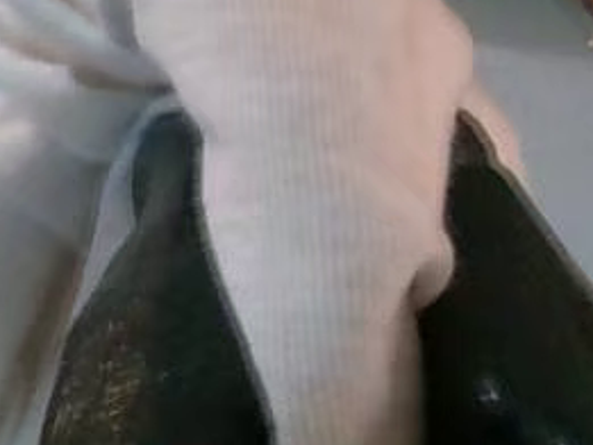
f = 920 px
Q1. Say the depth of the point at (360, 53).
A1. 6.7 cm

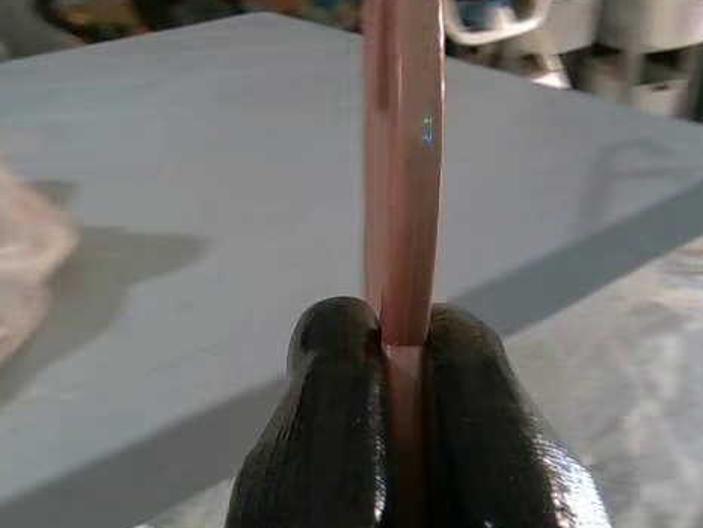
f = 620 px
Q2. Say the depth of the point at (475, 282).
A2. 30.5 cm

